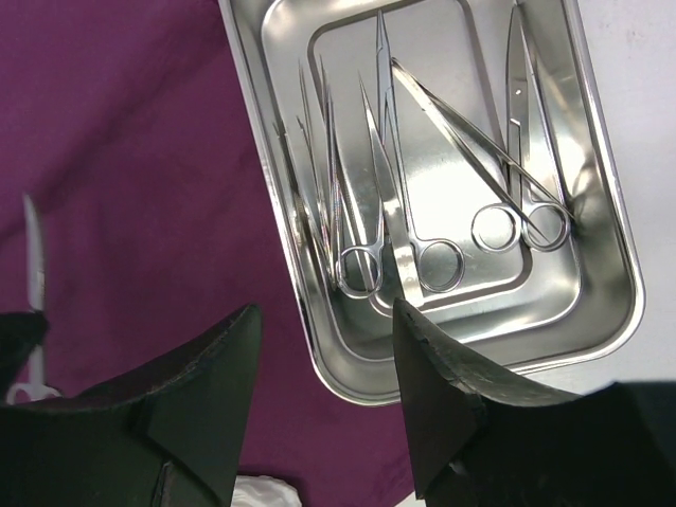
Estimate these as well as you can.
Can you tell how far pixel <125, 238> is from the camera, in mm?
264 mm from the camera.

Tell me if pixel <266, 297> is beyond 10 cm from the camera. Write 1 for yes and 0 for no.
1

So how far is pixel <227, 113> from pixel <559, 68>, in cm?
It comes to 18.2 cm.

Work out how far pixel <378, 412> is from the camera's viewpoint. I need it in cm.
Roughly 25.3 cm from the viewpoint.

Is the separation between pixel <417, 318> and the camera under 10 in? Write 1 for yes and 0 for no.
1

